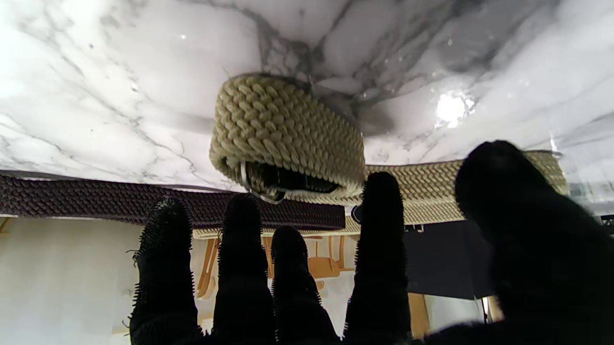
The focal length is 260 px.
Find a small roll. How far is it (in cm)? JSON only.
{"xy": [288, 134], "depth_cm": 9.7}
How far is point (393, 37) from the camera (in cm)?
8.7
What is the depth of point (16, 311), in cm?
37.9
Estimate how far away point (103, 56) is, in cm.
8.9
